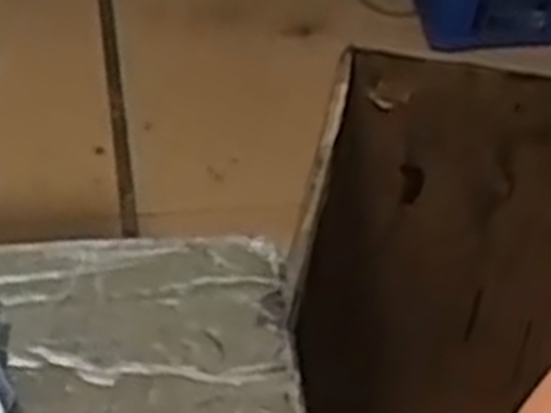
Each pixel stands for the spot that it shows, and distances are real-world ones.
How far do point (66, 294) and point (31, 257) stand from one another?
0.085ft

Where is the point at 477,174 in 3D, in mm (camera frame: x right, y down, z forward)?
(146, -23, 888)

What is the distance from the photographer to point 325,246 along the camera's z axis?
980mm

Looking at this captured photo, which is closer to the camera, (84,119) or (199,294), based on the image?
(199,294)

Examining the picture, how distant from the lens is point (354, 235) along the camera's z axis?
37.96 inches

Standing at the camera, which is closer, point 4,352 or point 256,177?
point 4,352

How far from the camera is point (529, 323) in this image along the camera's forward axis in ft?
3.25

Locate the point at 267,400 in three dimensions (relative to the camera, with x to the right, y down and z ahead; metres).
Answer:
(-0.003, 0.076, 0.471)

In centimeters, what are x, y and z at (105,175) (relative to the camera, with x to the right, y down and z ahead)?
(-22.8, -4.1, 158.5)

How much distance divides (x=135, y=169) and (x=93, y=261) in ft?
3.62

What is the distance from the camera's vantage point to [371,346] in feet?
3.42

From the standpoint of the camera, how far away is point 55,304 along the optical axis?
1.598 ft

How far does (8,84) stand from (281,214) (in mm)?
422

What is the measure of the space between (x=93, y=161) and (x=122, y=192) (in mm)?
58

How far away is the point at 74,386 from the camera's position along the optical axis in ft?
1.53

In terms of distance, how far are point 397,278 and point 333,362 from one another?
0.11 metres

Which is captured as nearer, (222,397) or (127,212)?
(222,397)

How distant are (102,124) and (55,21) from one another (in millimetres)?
184

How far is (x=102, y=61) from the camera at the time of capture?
166.8cm

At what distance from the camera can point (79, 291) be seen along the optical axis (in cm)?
49.1

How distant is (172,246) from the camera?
0.51 meters
